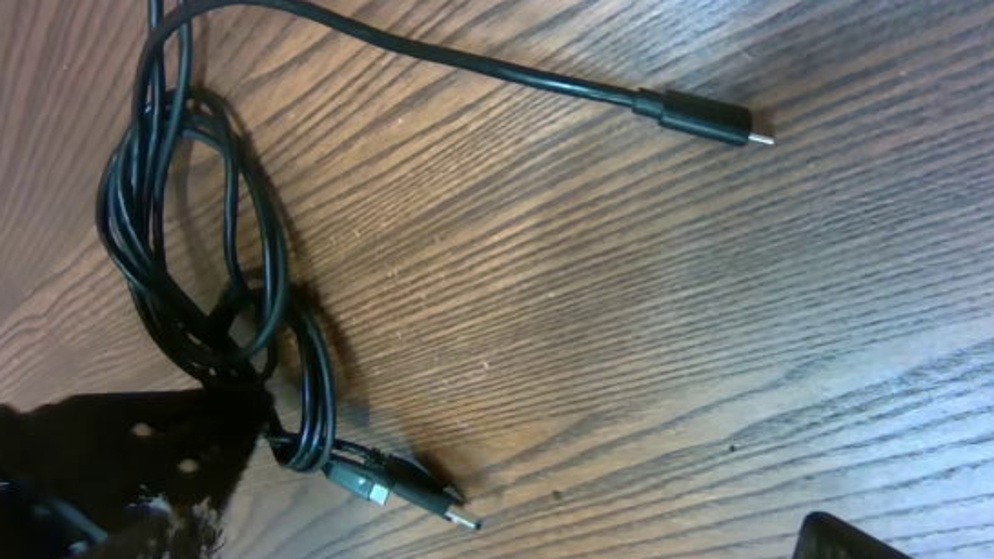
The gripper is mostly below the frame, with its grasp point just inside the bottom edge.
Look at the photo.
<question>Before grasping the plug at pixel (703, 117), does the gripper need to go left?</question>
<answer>No.</answer>
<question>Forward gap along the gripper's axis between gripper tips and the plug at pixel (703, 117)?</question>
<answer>About 9.0 centimeters.</answer>
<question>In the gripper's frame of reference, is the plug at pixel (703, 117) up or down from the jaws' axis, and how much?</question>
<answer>Up 5.6 centimeters.</answer>
